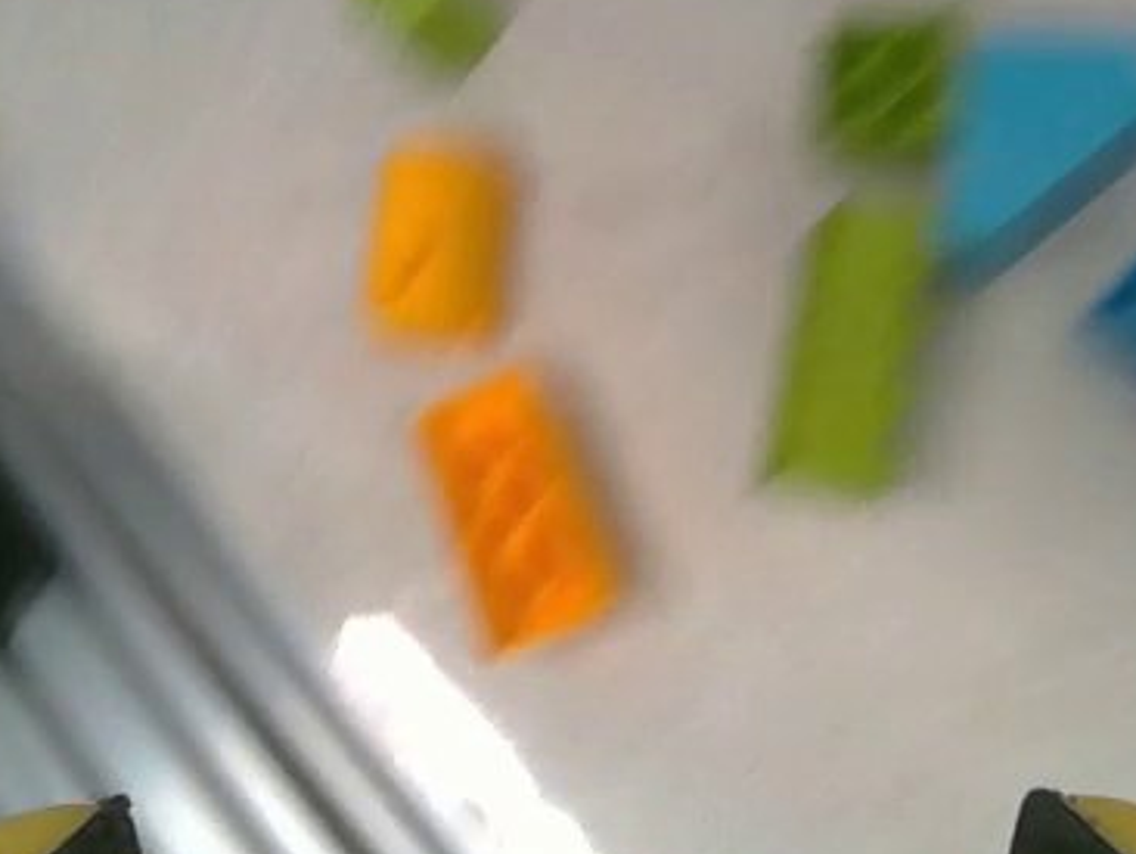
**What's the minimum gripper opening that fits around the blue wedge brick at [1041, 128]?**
0.052 m

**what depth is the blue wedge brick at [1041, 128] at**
0.253 m

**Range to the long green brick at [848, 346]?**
0.258 m

